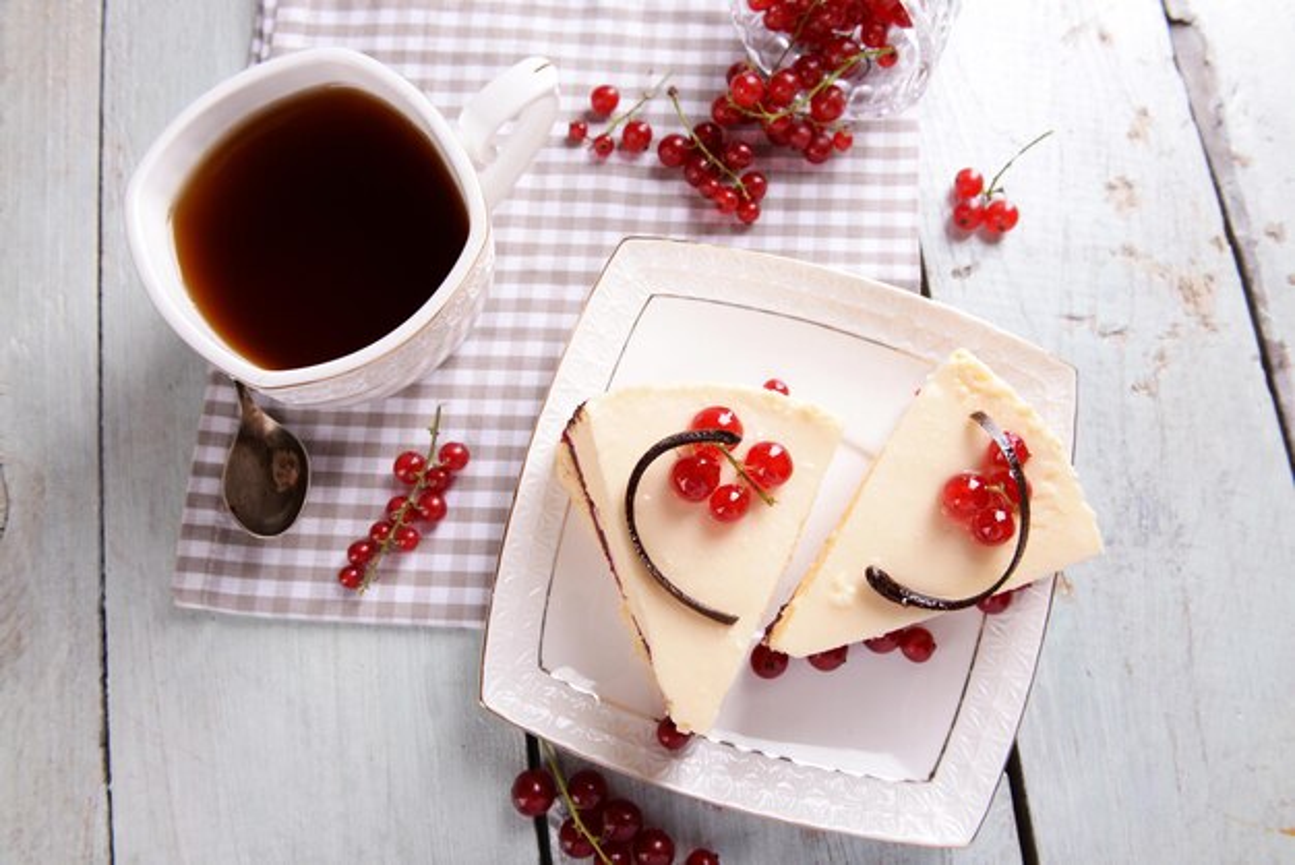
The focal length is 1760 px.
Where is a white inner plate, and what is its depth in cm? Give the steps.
Pixel: (805, 712)
Edges: (694, 245), (834, 828)
Apparent size = sqrt((834 - 694)^2 + (828 - 245)^2) = 600 px
Actual size ≈ 17.4 cm
Depth = focal length * actual size / apparent size = 1760 * 17.4 / 600 = 51.0 cm
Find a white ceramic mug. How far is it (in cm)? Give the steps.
Pixel: (449, 143)
Edges: (143, 280), (545, 139)
Apparent size = sqrt((545 - 143)^2 + (280 - 139)^2) = 426 px
Actual size ≈ 11.0 cm
Depth = focal length * actual size / apparent size = 1760 * 11.0 / 426 = 45.4 cm
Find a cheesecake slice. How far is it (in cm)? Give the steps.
Pixel: (694, 530)
Edges: (685, 385), (702, 729)
Apparent size = sqrt((702 - 685)^2 + (729 - 385)^2) = 344 px
Actual size ≈ 9.6 cm
Depth = focal length * actual size / apparent size = 1760 * 9.6 / 344 = 49.1 cm
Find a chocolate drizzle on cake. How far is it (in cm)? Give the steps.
Pixel: (1020, 541)
Edges: (917, 607), (1018, 460)
Apparent size = sqrt((1018 - 917)^2 + (607 - 460)^2) = 178 px
Actual size ≈ 5.0 cm
Depth = focal length * actual size / apparent size = 1760 * 5.0 / 178 = 49.4 cm
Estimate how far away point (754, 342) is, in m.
0.516
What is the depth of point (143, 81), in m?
0.543
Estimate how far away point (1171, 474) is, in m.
0.536
